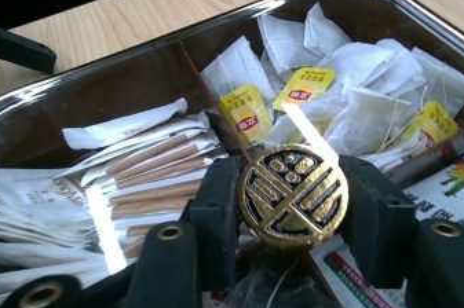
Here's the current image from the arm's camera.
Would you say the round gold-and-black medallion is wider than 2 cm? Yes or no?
yes
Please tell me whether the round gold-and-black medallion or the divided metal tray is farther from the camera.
divided metal tray
